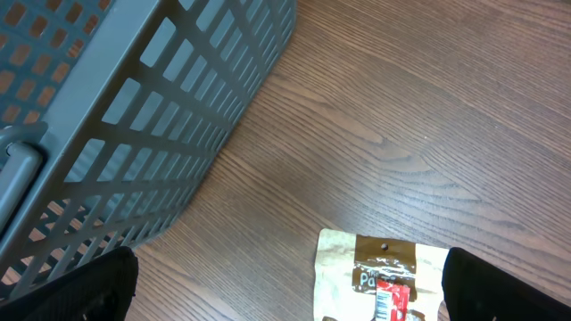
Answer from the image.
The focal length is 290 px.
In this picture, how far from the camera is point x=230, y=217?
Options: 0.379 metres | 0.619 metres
0.379 metres

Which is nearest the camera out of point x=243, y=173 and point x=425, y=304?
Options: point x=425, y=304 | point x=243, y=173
point x=425, y=304

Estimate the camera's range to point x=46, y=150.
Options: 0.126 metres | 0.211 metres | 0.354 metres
0.126 metres

